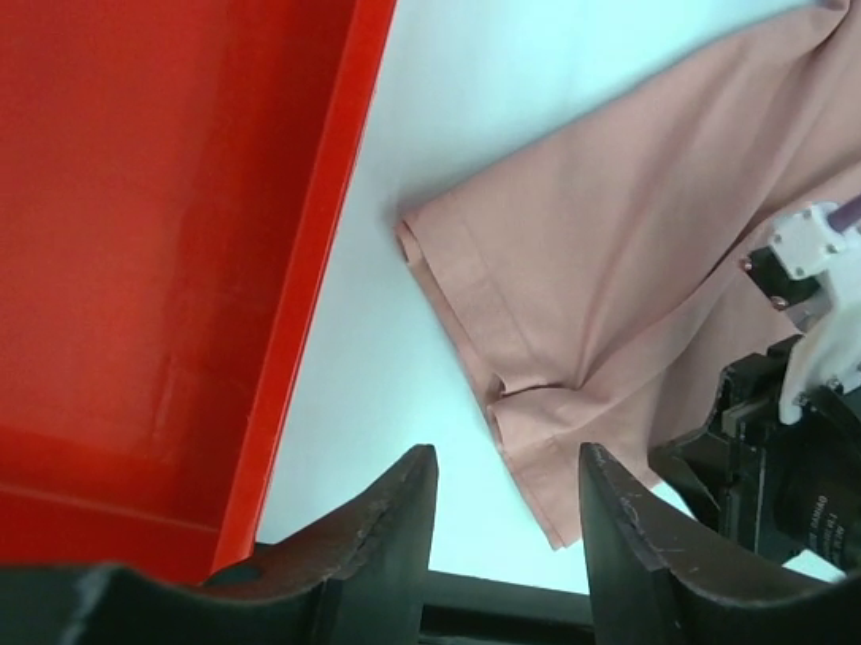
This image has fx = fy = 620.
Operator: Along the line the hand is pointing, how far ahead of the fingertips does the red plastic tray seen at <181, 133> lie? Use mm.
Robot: 184 mm.
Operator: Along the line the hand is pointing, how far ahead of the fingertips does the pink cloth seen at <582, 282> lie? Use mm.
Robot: 168 mm.
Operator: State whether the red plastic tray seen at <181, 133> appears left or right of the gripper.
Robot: Pretty sure it's left.
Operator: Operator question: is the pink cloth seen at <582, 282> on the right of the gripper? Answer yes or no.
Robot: yes
